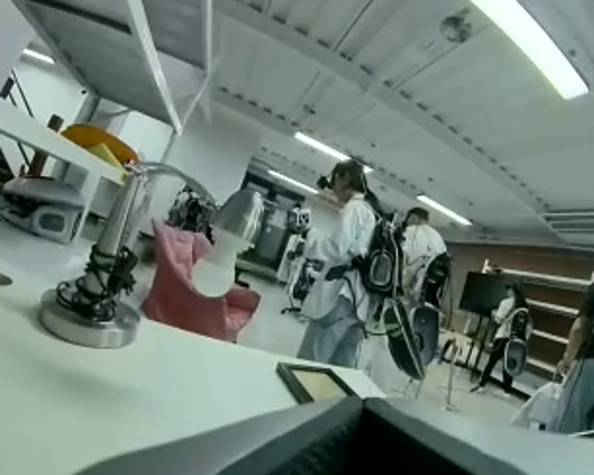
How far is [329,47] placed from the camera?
96.68 inches

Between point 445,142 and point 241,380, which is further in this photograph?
point 445,142

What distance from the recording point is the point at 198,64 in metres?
1.67

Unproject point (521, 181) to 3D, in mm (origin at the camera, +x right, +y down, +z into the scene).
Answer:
(2861, -777, 3060)

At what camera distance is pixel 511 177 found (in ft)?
10.04

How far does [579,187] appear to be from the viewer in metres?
2.45

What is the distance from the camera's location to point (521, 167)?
278.0cm

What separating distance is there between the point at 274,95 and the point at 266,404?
4011mm

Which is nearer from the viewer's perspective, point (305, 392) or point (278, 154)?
point (305, 392)

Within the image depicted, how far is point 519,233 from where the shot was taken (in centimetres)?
378.3

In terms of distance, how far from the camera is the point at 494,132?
2501 mm

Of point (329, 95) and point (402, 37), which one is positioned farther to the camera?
point (329, 95)

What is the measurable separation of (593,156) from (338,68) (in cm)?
265.6

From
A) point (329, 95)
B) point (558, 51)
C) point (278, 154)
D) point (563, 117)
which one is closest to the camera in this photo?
point (558, 51)

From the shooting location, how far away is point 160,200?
16.271 ft

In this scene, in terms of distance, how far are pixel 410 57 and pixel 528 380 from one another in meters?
4.33

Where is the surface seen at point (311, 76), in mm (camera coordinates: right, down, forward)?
(108, -1773, 3024)

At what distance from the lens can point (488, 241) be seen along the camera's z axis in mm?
4089

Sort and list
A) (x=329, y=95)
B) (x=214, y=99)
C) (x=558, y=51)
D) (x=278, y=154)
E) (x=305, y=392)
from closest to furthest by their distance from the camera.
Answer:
1. (x=305, y=392)
2. (x=558, y=51)
3. (x=329, y=95)
4. (x=214, y=99)
5. (x=278, y=154)

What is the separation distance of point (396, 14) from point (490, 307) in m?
3.56

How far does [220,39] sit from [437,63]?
2.29m

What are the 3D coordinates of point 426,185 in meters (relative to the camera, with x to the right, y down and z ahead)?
(2.060, -0.876, 4.383)

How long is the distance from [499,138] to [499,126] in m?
0.21
